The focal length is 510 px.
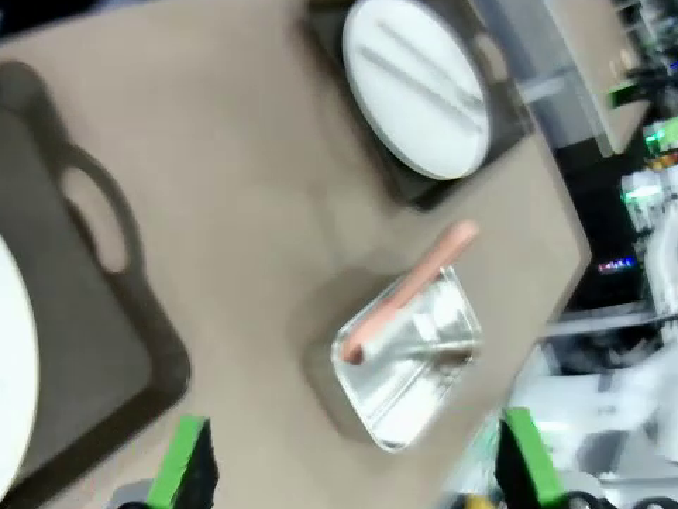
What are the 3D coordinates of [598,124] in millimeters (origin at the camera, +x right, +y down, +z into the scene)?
(873, -449, 1547)

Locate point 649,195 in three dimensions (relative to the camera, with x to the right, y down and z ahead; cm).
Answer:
(113.8, -23.2, 164.2)

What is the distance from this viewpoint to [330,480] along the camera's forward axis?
0.44m

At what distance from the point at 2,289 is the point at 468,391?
0.52 meters

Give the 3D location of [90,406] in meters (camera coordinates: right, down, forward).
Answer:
(-0.177, 0.106, 0.324)

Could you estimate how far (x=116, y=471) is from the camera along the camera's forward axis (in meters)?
0.32

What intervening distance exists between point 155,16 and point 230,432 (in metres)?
0.38

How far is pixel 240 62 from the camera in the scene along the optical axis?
1.571ft

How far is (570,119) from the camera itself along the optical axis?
2.58m

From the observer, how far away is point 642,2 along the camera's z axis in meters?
3.05

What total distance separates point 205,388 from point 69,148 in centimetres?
21.7

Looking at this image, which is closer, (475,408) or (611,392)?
(475,408)

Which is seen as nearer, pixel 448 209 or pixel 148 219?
pixel 148 219

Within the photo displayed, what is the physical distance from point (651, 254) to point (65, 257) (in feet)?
6.17

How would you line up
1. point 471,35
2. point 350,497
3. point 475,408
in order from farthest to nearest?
point 471,35, point 475,408, point 350,497

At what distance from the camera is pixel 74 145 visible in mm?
355

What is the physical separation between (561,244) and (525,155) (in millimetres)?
172

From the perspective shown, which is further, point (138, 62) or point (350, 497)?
point (350, 497)

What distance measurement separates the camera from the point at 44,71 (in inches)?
13.72

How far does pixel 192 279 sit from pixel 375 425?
230 mm

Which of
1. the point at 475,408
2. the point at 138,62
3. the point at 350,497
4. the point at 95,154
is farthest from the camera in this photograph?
the point at 475,408

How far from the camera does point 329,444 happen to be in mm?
451

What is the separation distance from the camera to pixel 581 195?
1.69 meters
